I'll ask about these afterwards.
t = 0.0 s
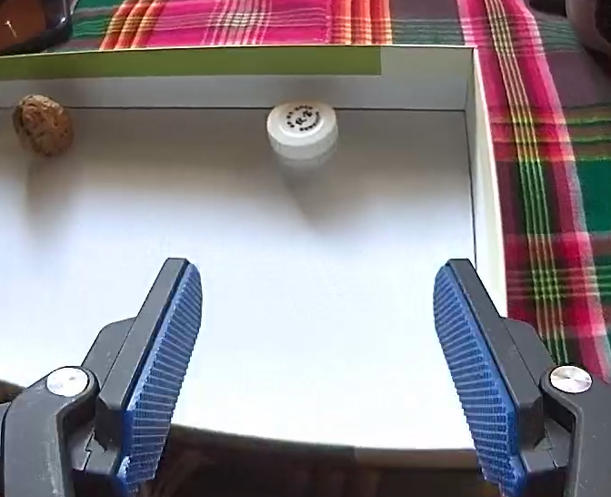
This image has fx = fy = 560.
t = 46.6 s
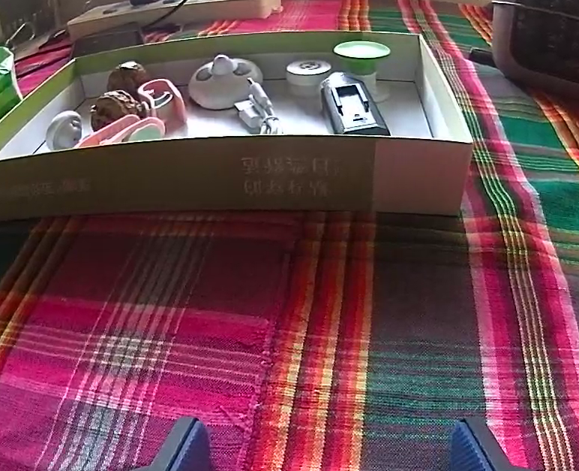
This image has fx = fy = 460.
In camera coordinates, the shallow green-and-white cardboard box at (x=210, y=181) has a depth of 18.2cm.
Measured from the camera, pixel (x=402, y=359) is 13.4cm away.
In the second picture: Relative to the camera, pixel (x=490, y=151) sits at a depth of 22.5cm.
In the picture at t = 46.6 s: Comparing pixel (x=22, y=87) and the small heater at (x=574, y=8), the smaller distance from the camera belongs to the small heater at (x=574, y=8).
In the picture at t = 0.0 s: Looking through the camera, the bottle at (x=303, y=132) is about 20.3cm away.
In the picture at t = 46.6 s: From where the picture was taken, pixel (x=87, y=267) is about 17.6cm away.
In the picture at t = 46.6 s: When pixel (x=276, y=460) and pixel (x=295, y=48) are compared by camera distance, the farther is pixel (x=295, y=48).
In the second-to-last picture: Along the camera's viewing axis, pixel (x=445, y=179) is 20.6cm out.
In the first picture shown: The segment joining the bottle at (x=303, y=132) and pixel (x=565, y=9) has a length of 16.6cm.
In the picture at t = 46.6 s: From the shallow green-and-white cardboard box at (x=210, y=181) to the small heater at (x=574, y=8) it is 26.3cm.
